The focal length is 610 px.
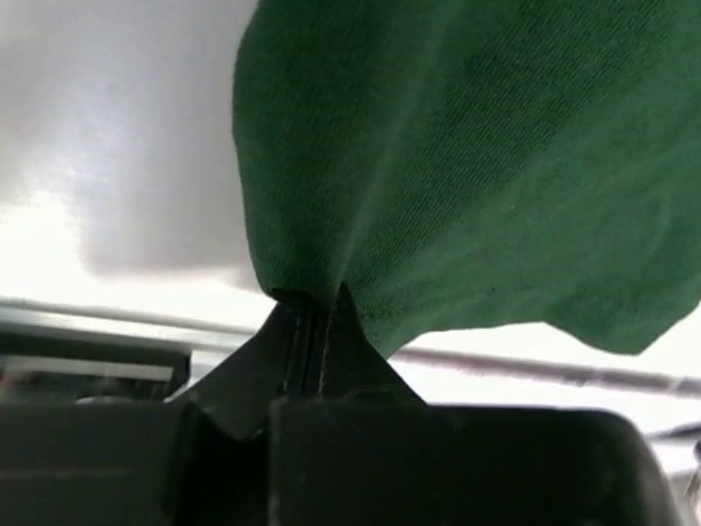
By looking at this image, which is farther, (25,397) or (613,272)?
(25,397)

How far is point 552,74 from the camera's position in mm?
105

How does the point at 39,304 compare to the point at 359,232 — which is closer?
the point at 359,232

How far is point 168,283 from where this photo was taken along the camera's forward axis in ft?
0.529

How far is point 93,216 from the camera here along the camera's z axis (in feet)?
0.424

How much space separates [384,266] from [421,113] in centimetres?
4.6

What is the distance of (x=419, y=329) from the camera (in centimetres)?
18.5

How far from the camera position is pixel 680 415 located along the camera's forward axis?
0.423 m

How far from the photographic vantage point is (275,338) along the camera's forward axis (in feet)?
0.350

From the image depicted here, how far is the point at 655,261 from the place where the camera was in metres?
0.175

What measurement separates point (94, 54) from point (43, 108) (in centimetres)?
1.6

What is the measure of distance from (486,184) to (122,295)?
0.102 meters

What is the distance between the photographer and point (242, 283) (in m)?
0.167

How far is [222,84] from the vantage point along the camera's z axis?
9.9 cm

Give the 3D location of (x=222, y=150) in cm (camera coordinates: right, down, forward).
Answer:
(-2.4, -2.2, 11.4)

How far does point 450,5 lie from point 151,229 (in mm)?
83

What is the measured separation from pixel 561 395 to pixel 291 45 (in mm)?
266

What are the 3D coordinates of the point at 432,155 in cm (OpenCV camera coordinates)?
(1.6, -2.1, 11.8)

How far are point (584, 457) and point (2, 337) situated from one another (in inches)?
7.23

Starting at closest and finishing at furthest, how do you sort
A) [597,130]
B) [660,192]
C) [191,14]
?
[191,14] → [597,130] → [660,192]

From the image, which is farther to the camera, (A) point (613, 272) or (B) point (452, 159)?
(A) point (613, 272)

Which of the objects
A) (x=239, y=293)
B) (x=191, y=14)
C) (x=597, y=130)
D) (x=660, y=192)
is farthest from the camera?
(x=239, y=293)

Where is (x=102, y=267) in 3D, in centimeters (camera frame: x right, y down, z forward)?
(-6.2, 0.1, 15.0)
